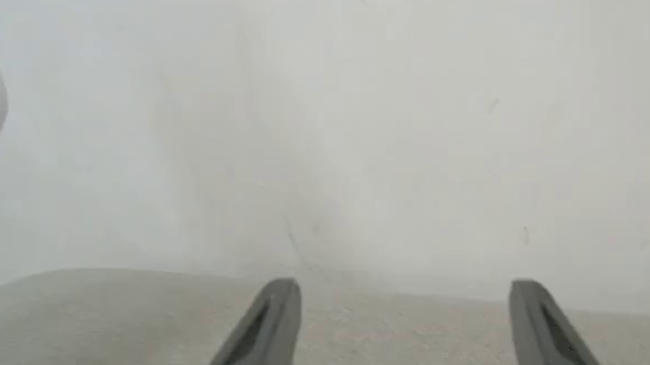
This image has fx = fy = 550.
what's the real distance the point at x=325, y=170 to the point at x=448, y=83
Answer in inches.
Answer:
6.3 inches.
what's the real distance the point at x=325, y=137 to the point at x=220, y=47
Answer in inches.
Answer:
5.3 inches.
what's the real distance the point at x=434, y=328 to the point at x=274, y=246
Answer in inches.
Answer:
12.1 inches.
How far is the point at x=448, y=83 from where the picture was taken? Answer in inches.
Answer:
18.7 inches.
